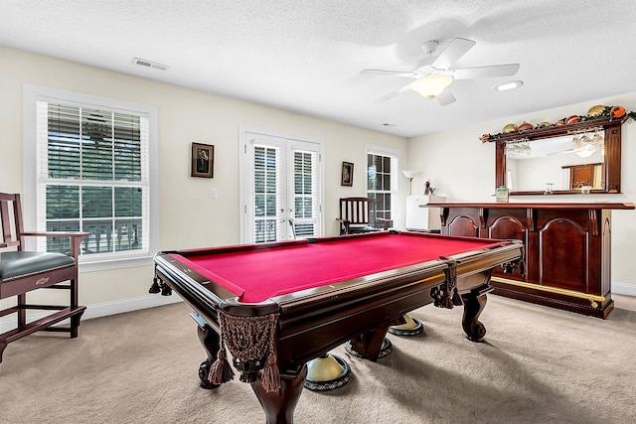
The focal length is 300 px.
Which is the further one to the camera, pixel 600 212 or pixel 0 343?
pixel 600 212

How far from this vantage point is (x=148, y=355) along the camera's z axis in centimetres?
215

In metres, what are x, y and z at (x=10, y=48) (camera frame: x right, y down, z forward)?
(-2.55, -1.36, 2.51)

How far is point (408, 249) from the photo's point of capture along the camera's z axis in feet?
6.56

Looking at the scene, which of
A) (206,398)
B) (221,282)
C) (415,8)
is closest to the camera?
(221,282)

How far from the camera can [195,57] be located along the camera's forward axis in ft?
8.79

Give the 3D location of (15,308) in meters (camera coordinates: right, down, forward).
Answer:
(-2.31, 0.74, 2.32)

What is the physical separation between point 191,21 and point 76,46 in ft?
3.69

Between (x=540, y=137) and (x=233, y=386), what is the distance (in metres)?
4.84

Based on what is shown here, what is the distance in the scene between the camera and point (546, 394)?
1678 millimetres

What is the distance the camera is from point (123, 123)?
3.05 meters

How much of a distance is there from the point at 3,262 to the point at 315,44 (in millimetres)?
2666

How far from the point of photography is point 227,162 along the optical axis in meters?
3.70

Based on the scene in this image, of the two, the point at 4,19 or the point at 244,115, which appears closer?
the point at 4,19

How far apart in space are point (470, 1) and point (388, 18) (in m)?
0.52

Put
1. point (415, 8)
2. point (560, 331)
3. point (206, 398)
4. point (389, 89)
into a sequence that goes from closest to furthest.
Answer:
point (206, 398), point (415, 8), point (560, 331), point (389, 89)

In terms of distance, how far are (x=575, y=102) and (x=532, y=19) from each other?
8.33 feet

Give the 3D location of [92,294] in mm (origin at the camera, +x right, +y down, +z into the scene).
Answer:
(-2124, 778, 2861)

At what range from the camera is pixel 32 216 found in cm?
261

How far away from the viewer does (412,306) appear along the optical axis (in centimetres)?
144

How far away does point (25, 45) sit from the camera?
2.47 m

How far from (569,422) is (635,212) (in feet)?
11.3

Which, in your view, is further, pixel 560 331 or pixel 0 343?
pixel 560 331
